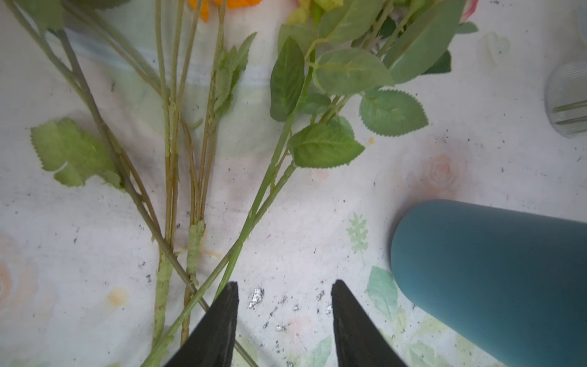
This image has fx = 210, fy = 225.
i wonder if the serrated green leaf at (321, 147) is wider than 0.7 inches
yes

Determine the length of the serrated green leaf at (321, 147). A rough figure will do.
2 inches

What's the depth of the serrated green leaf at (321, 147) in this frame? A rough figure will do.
5 inches

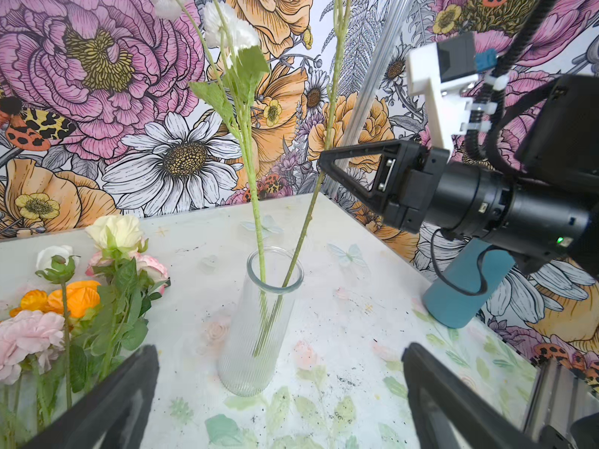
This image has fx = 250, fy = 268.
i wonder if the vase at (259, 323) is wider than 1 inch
yes

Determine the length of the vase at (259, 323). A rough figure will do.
8 inches

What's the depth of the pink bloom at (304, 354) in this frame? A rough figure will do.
17 inches

